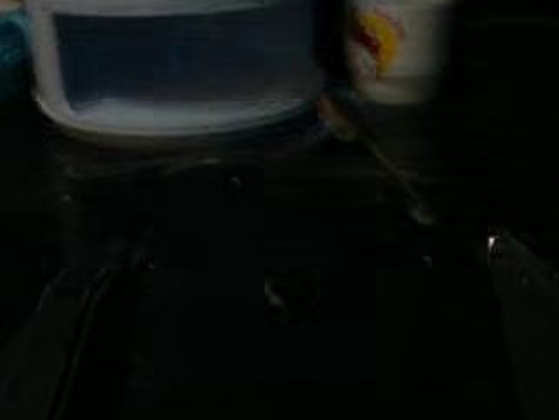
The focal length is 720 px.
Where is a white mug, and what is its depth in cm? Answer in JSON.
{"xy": [397, 23], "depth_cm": 56.0}
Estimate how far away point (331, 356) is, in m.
0.292
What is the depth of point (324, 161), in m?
0.477
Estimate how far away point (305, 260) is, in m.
0.363
